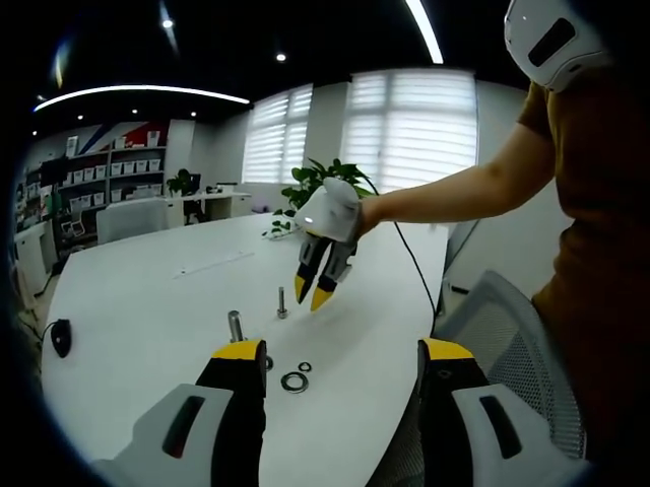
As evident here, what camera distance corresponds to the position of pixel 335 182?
0.820 ft

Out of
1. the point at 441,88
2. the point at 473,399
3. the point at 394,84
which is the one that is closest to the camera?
the point at 473,399

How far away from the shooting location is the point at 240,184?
390.3 centimetres

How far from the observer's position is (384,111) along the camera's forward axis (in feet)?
7.368

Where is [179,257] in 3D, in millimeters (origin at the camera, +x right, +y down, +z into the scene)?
(-503, 26, 569)

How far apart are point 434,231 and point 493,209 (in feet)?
4.316

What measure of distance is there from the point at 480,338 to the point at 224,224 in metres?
1.153

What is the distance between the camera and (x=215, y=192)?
112.56 inches

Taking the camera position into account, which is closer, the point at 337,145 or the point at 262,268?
the point at 262,268

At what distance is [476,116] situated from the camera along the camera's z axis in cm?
167.0

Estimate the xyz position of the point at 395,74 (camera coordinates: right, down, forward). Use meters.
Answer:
(0.802, -2.269, 2.022)

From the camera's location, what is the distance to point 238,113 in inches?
144.80

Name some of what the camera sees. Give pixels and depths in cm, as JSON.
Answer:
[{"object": "washers", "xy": [296, 381], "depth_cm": 24.2}, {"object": "grey chair", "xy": [508, 336], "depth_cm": 20.3}]

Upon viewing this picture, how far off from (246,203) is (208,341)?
3.293m

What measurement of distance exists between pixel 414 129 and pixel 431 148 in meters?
0.309

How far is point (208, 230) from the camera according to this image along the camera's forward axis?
89.2cm

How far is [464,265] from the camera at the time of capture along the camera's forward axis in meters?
2.032
